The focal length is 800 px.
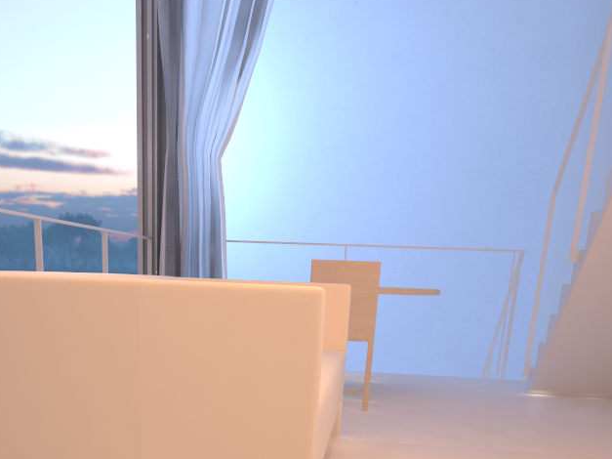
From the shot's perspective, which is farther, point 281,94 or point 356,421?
point 281,94

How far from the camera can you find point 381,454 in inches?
69.1

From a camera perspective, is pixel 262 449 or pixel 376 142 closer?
pixel 262 449

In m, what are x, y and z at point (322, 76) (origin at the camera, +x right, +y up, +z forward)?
(0.15, 1.43, 9.72)

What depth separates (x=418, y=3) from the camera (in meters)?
9.68

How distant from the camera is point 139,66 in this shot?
11.4ft

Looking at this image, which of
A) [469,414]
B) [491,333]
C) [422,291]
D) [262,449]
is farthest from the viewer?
[491,333]

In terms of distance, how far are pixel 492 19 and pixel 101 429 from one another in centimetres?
908

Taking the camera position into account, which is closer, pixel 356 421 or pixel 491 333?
pixel 356 421

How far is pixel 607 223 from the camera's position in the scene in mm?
2396

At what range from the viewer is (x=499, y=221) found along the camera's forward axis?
9.48 metres

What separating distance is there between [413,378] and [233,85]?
128cm

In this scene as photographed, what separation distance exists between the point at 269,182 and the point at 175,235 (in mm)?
6372

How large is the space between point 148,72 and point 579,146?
2318mm

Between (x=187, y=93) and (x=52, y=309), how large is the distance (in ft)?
8.27

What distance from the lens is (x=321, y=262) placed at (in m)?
2.42

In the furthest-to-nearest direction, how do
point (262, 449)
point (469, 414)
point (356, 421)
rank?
point (469, 414), point (356, 421), point (262, 449)

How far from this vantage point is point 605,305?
8.60ft

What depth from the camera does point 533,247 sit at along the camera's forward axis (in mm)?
9436

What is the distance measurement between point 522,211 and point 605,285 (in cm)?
705

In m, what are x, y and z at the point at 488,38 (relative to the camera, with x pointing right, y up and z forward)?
(1.77, 1.69, 9.60)

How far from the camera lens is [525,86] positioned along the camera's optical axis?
954cm

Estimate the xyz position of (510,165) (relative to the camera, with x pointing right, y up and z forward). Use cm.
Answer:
(210, 56, 950)
